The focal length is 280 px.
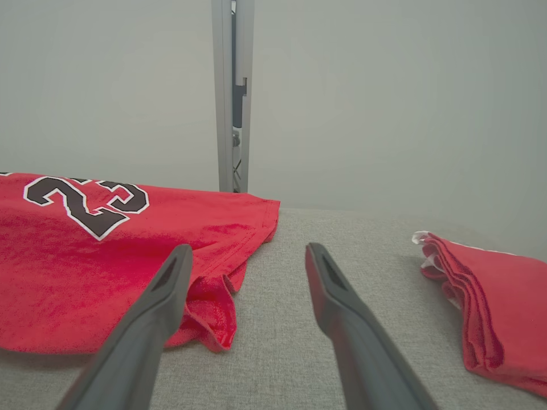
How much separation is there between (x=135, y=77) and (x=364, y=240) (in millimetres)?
532

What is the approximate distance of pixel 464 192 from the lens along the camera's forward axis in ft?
2.360

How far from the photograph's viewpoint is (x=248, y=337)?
19.7cm

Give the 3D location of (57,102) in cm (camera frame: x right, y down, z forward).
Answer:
(-45.8, -21.9, 56.3)

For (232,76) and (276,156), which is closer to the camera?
(232,76)

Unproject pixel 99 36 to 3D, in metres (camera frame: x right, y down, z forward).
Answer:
(-0.330, -0.322, 0.519)

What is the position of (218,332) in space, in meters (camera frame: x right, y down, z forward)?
(-0.040, 0.092, 0.194)

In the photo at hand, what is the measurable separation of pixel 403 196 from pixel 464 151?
15.5 centimetres

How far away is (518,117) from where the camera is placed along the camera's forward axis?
63.9 centimetres

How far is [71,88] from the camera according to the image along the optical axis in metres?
0.554

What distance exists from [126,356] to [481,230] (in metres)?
0.916

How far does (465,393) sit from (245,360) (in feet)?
0.474

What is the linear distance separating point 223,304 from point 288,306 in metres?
0.054

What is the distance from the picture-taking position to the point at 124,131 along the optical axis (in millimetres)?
603

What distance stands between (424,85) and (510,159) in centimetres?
28.3

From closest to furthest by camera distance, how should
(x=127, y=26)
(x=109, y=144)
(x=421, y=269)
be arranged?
(x=421, y=269) < (x=127, y=26) < (x=109, y=144)

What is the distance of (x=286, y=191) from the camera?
2.327 ft

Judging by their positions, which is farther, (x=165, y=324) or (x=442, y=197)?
(x=442, y=197)

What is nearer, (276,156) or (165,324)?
(165,324)

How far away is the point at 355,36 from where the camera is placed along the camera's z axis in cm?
56.0

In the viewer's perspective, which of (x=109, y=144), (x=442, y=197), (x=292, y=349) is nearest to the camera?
(x=292, y=349)

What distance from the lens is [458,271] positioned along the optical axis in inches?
9.12

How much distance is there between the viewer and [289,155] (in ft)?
2.182
